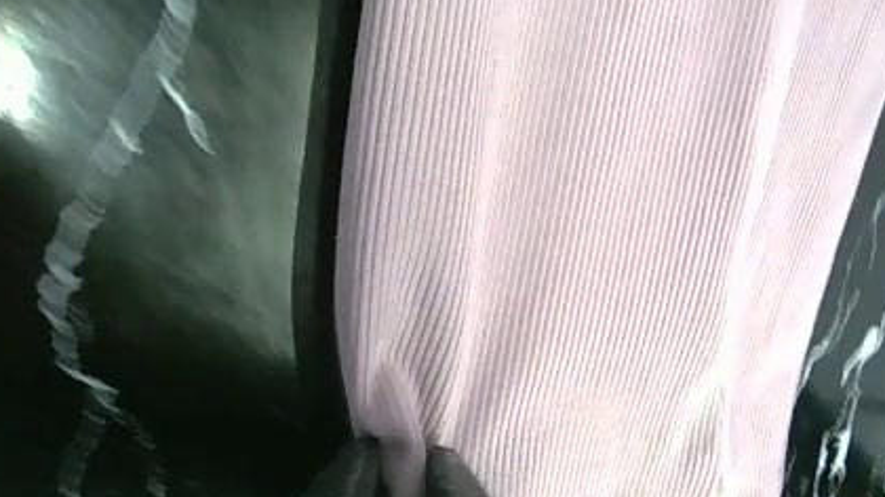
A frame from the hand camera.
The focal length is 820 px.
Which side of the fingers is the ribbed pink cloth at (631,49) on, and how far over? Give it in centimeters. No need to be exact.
Right: 4 centimeters
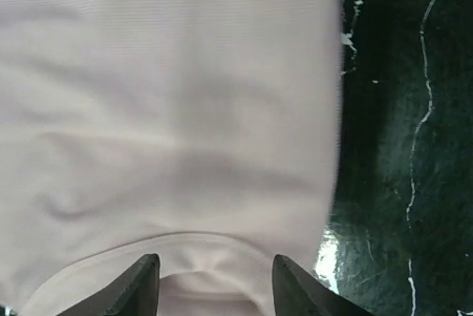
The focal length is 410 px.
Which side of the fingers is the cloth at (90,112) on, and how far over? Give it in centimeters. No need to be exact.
Left: 7 centimeters
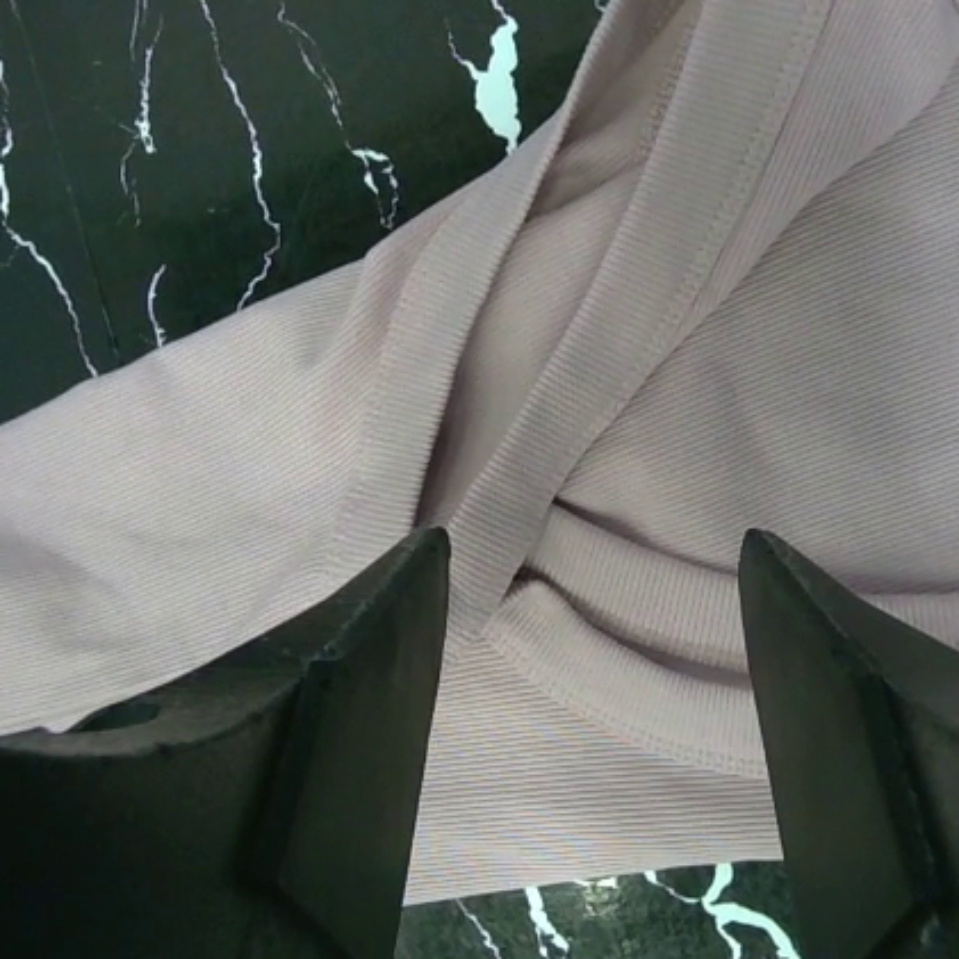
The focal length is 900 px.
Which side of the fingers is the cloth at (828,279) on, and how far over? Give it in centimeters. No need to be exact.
Right: 5 centimeters
